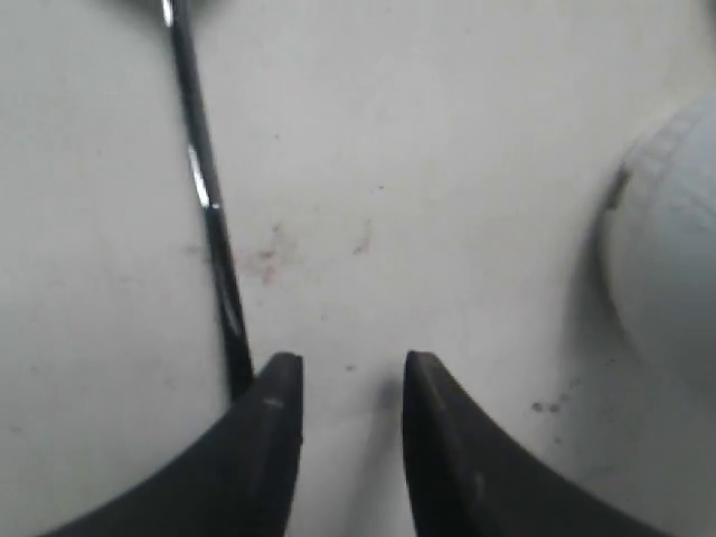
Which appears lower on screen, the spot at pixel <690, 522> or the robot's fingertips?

The spot at pixel <690, 522>.

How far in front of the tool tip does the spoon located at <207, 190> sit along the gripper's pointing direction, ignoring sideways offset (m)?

0.007 m.

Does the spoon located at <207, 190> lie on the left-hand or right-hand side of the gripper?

Left.

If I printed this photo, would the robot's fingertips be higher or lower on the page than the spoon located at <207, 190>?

Lower.

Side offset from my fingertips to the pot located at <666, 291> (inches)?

Right: 2.5 in.

